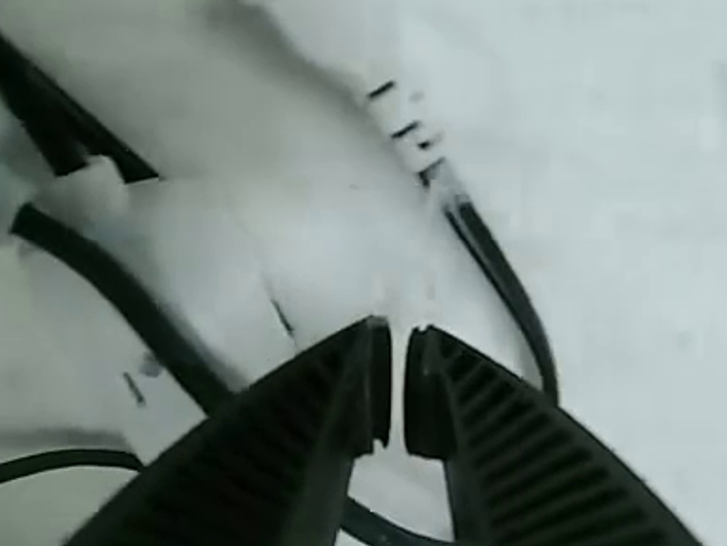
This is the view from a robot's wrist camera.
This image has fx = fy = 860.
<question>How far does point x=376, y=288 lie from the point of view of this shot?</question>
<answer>6.2in.</answer>
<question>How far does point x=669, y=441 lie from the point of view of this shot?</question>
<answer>6.6in.</answer>
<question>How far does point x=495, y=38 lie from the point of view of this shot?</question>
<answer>5.1in.</answer>
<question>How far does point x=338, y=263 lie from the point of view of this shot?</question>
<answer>6.1in.</answer>
